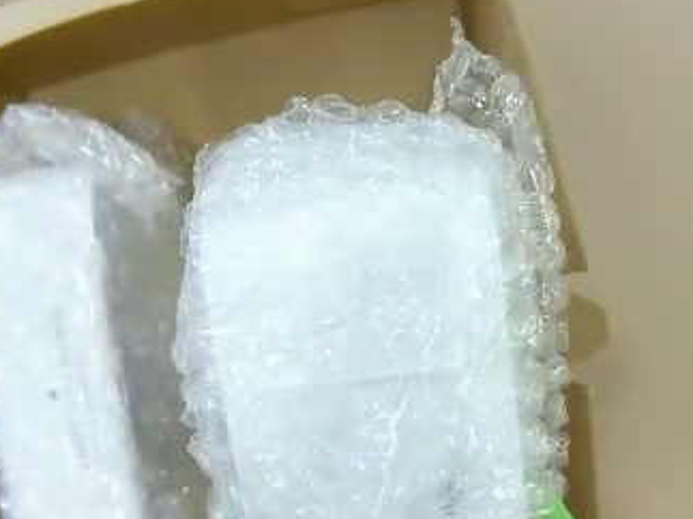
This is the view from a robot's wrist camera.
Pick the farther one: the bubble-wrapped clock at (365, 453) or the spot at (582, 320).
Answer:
spot at (582, 320)
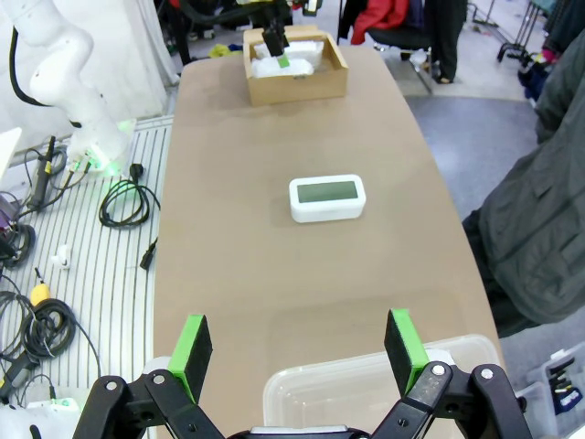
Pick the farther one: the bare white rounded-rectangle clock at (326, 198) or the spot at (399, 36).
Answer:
spot at (399, 36)
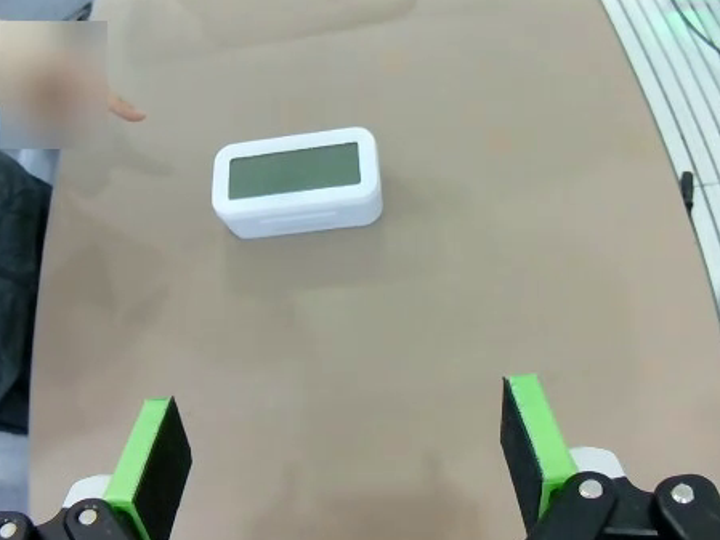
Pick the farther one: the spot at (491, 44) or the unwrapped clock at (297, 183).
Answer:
spot at (491, 44)
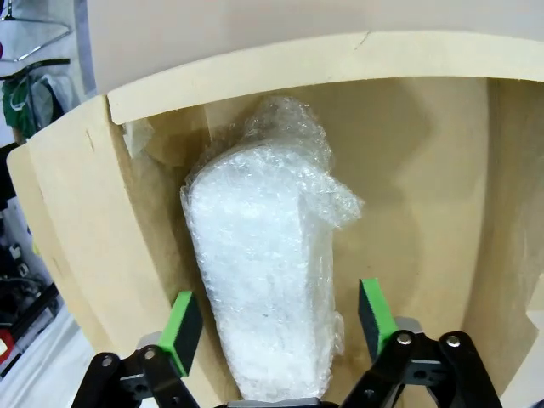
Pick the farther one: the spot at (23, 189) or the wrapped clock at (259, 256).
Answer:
spot at (23, 189)
